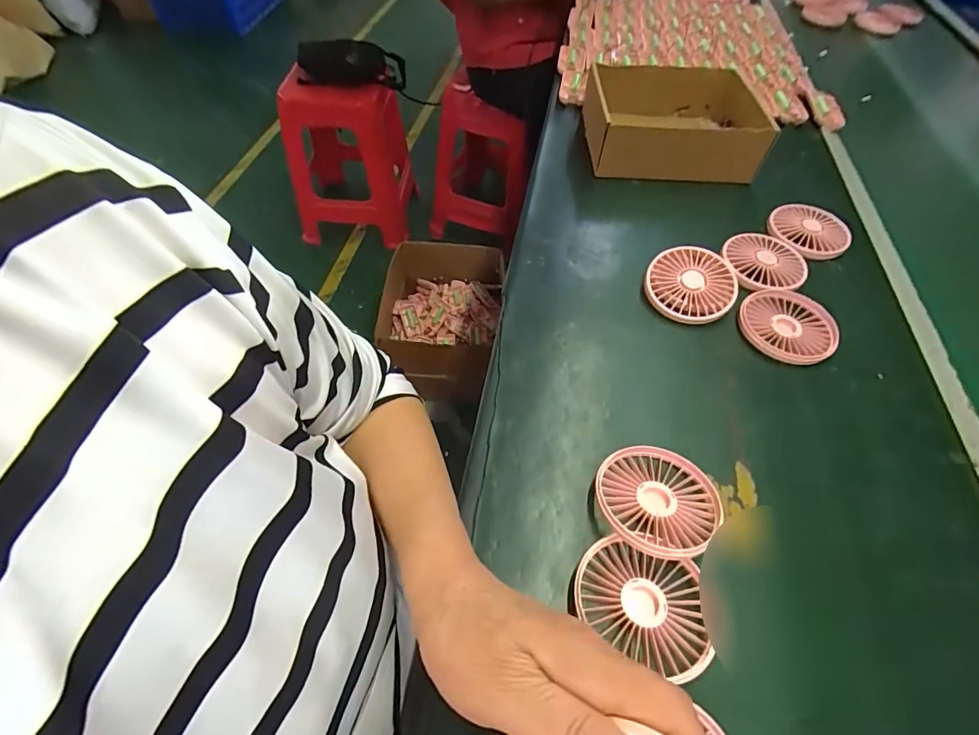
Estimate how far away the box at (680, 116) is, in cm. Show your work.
Opposite edges: (583, 120), (779, 128)
Real size ≈ 27.2 cm
Apparent size = √((779 − 583)² + (128 − 120)²) = 196 px
Focal length ≈ 440 px
Depth = focal length × real size / apparent size = 440 × 27.2 / 196 = 61.1 cm
